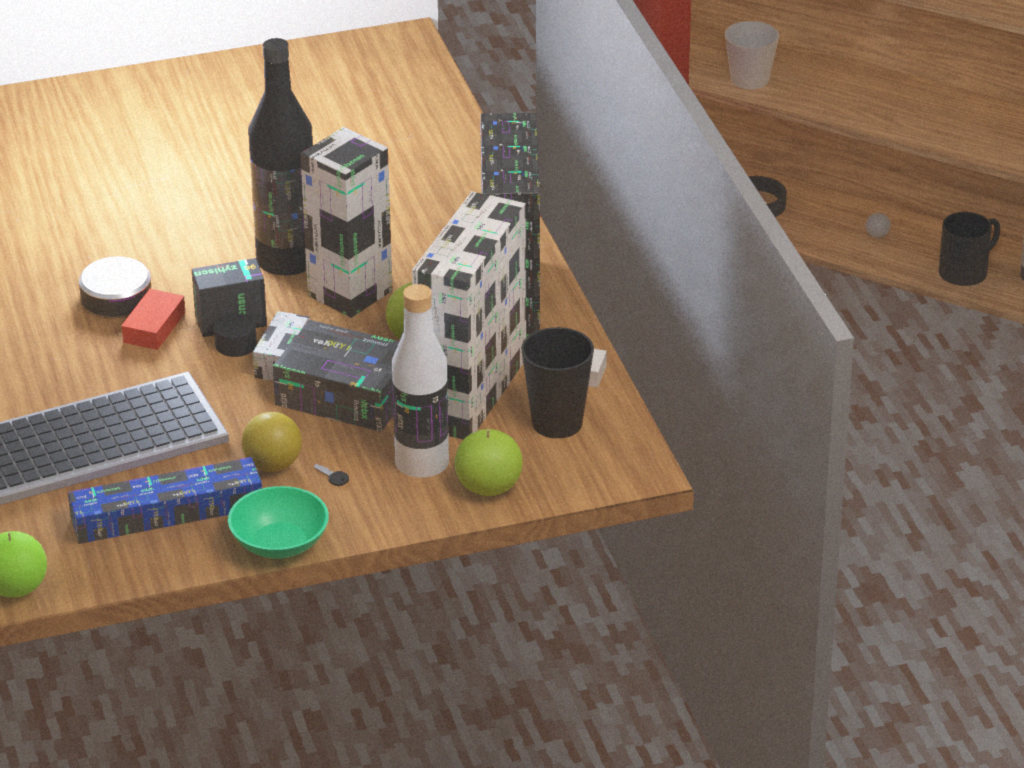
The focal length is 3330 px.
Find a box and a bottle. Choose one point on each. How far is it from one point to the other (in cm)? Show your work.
Box: pixel (228, 293), depth ~ 389.3 cm
Bottle: pixel (420, 391), depth ~ 363.4 cm
Gap across the image ~ 25.8 cm
Depth gap = 389.3 - 363.4 = 25.9 cm
Total distance = sqrt(gap across the image**2 + depth gap**2) = sqrt(25.8**2 + 25.9**2) = 36.6 cm
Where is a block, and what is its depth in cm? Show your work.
Position in the image: (153, 319)
Edge pixels: (136, 306), (170, 332)
Apparent span = sqrt((170 - 136)**2 + (332 - 306)**2) = 43 px
True span ~ 5.3 cm
Depth = focal length * true span / apparent span = 3330 * 5.3 / 43 = 410.4 cm
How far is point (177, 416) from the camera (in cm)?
377.0
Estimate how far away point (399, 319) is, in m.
3.867
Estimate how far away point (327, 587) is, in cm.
466.0
